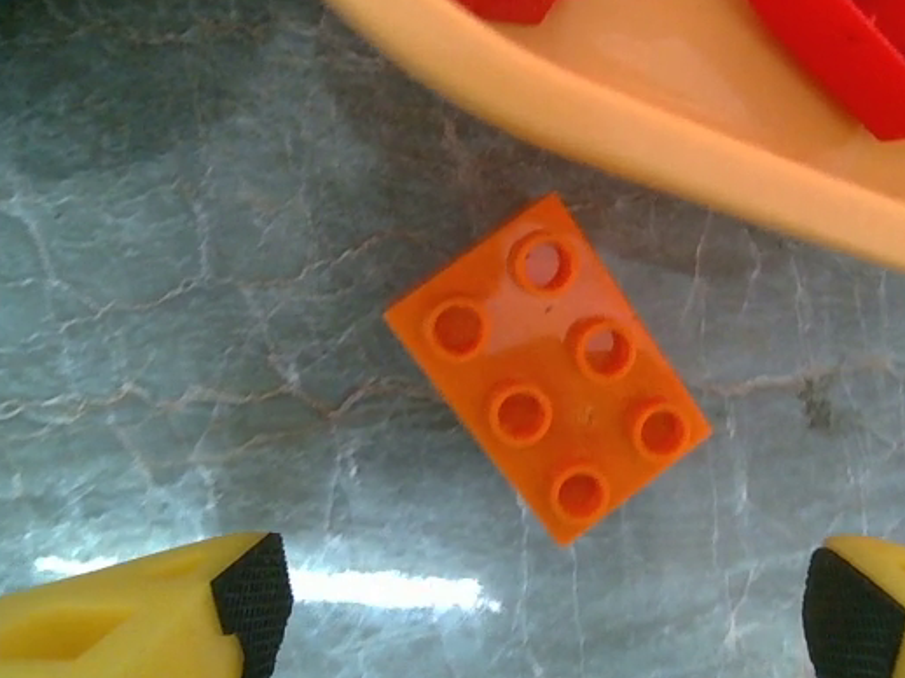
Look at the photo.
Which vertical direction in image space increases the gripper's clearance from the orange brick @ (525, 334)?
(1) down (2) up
1
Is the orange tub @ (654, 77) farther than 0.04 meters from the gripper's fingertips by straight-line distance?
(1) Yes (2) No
1
